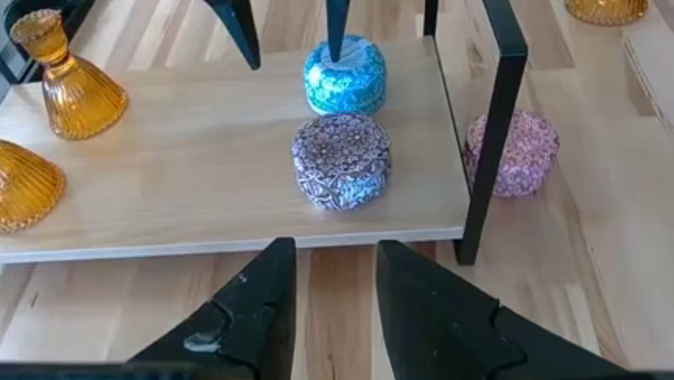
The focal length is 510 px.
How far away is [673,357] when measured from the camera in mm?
304

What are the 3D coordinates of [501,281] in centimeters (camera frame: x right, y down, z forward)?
(10.8, 6.0, 34.4)

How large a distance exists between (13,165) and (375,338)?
27.8 centimetres

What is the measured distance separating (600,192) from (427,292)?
0.35 m

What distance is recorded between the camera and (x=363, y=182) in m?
0.30

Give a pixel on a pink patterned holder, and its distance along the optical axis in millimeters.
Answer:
[517, 154], 359 millimeters

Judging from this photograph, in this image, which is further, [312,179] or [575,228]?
[575,228]

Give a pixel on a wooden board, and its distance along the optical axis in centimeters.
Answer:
(179, 195), 35.2 centimeters

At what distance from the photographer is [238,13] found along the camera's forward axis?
1.136ft

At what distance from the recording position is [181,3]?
60.2cm

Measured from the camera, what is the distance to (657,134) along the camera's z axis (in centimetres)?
40.8

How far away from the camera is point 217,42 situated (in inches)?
21.34

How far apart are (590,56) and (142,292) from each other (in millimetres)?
433

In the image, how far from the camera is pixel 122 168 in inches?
14.74

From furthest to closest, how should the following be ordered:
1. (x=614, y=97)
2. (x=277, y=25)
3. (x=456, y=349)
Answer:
(x=277, y=25) → (x=614, y=97) → (x=456, y=349)

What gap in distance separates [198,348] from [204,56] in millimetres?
510

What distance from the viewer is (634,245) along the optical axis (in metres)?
0.35

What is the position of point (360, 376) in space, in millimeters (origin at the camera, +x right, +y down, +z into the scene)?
(13, 114, 313)

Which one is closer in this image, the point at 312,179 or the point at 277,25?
the point at 312,179
